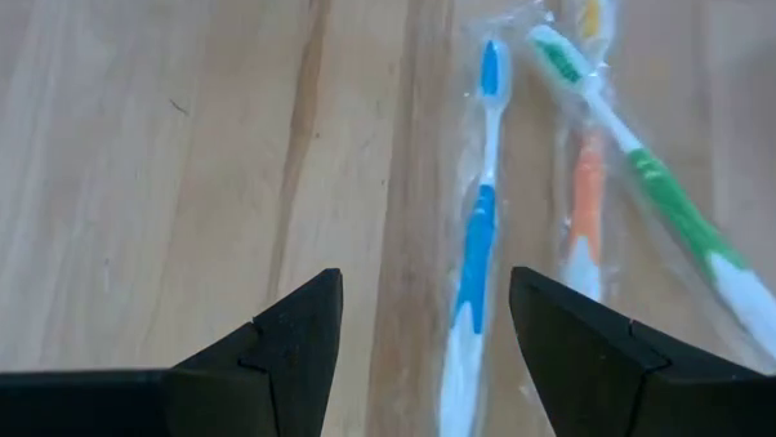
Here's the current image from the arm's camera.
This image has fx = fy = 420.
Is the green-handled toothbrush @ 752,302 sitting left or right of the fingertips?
Relative to the gripper, the green-handled toothbrush @ 752,302 is on the right.
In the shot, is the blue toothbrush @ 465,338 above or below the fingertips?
In the shot, the blue toothbrush @ 465,338 is below the fingertips.
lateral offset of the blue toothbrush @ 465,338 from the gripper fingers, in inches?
In the left-right direction, the blue toothbrush @ 465,338 is displaced from the claw by 0.8in right.
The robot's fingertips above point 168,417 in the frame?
Yes.
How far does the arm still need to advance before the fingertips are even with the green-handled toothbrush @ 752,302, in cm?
The along-axis distance from the fingertips to the green-handled toothbrush @ 752,302 works out to 4.5cm.
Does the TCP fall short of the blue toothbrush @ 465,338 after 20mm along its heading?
yes
